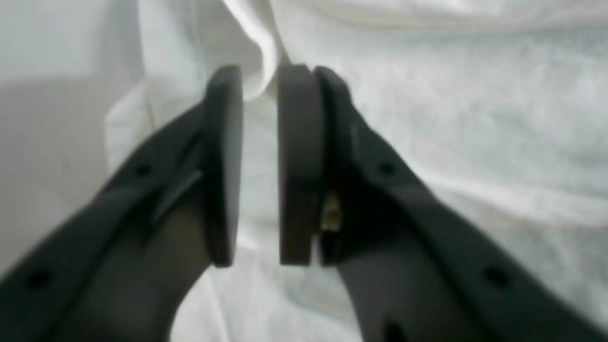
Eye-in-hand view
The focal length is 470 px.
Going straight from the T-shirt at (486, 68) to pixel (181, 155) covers 124 mm.
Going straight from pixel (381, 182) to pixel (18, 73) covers 172 mm.
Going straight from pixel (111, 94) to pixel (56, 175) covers 49 mm.
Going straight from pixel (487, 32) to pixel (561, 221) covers 75 mm.
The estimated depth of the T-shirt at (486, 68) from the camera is 166 mm.
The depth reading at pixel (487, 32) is 161 mm.
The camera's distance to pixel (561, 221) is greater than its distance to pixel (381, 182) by 98 mm.
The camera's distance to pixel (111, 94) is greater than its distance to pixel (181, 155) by 95 mm.
